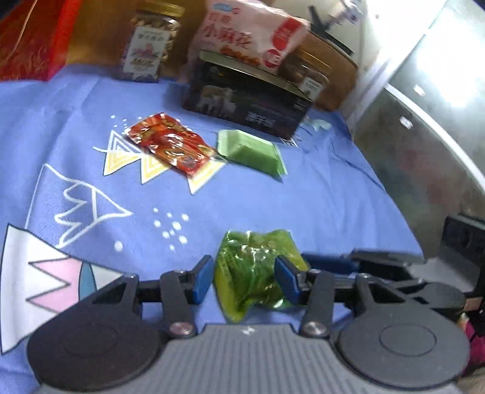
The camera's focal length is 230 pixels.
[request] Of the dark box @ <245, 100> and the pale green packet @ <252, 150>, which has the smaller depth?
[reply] the pale green packet
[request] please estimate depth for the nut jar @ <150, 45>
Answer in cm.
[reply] It's 28.1 centimetres away.
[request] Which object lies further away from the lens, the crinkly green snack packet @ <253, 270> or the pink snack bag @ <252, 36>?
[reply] My answer is the pink snack bag.
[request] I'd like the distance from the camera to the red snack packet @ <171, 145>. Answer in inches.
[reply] Looks like 8.6 inches.
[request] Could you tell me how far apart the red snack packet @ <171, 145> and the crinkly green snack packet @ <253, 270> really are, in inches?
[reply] My estimate is 6.0 inches.
